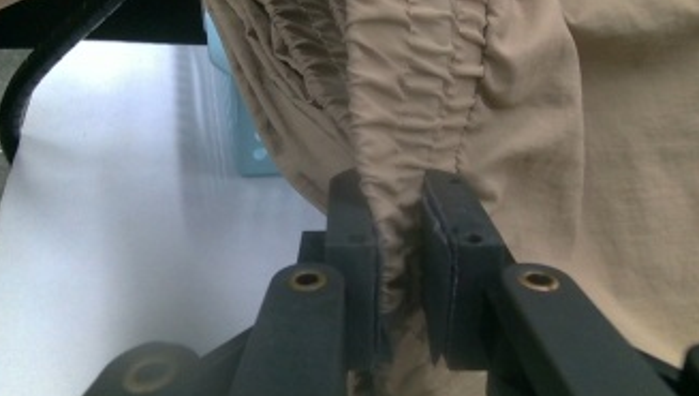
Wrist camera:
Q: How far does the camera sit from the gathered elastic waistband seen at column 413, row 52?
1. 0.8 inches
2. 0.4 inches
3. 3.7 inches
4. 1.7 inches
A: 3
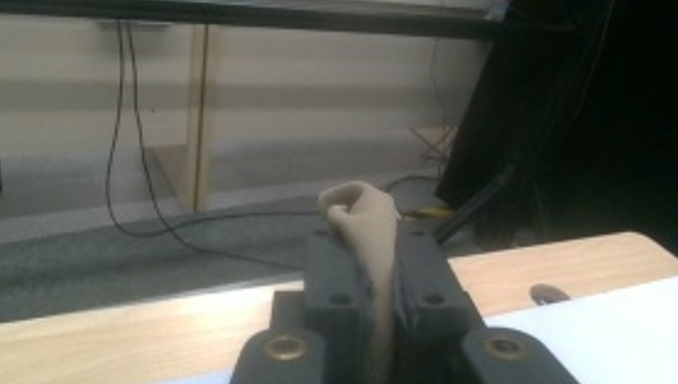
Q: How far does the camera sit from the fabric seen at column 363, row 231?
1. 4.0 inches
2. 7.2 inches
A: 1
